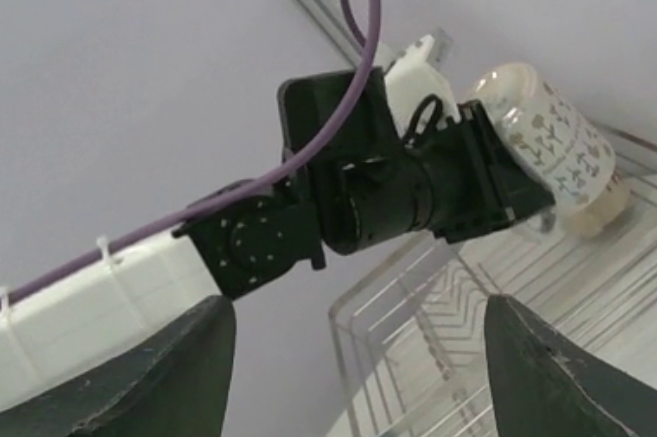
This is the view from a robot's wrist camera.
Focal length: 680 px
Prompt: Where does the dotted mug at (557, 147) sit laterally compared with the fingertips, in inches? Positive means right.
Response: +5.9

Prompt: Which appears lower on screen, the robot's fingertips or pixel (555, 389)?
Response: pixel (555, 389)

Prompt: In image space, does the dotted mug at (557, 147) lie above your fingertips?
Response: yes

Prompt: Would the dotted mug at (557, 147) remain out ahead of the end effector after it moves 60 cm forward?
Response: no

